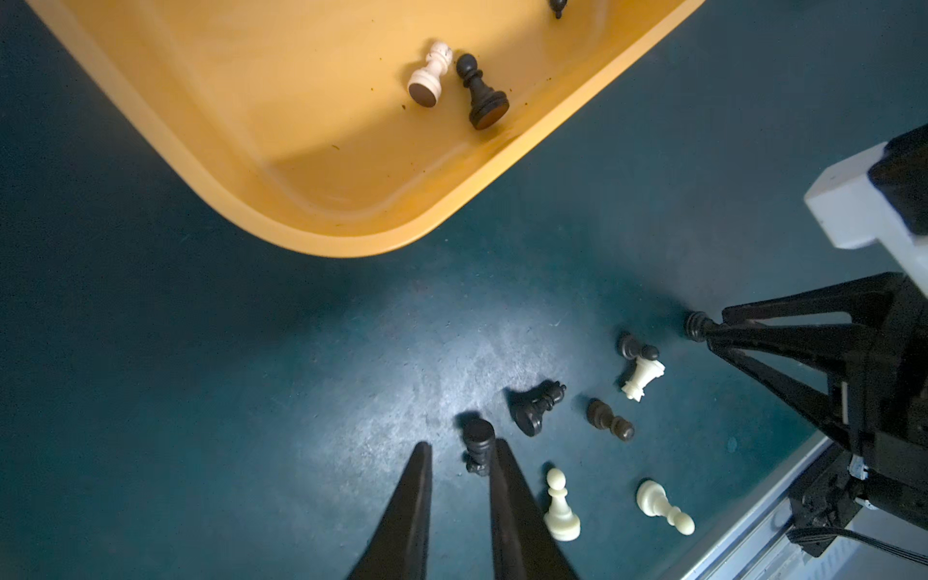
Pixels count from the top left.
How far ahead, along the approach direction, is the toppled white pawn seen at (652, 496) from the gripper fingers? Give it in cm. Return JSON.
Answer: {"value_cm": 7.2}
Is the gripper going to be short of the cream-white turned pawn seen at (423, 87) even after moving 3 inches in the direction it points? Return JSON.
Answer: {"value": true}
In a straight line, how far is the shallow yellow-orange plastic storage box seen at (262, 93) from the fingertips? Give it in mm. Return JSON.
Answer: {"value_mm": 159}
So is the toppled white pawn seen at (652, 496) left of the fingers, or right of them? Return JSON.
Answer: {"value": "right"}
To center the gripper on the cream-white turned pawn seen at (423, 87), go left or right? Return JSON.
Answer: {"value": "left"}
